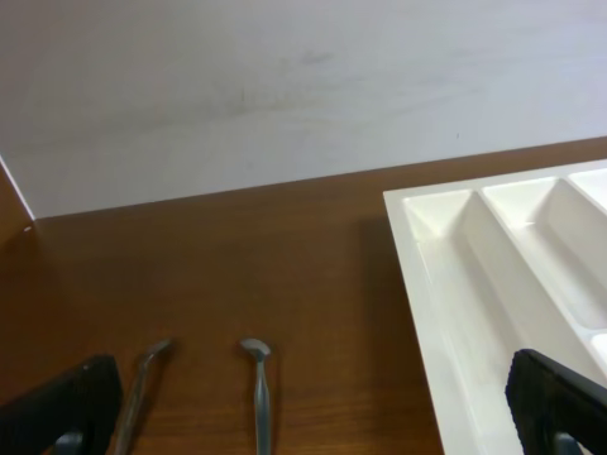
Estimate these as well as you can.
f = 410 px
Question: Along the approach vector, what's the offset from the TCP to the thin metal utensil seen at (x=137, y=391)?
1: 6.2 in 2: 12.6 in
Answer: 1

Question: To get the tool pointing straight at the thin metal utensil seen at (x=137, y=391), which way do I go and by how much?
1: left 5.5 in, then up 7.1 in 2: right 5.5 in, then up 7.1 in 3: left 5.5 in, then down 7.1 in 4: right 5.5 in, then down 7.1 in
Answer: 3

